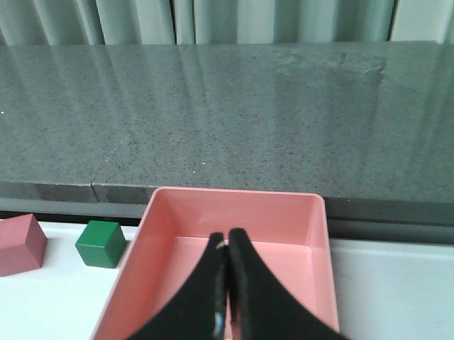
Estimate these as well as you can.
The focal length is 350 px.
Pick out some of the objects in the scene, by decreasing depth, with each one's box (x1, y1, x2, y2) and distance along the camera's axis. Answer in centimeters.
- pink plastic bin: [92, 187, 338, 340], 52.3 cm
- pink block: [0, 214, 47, 276], 50.4 cm
- green block: [75, 220, 127, 268], 50.3 cm

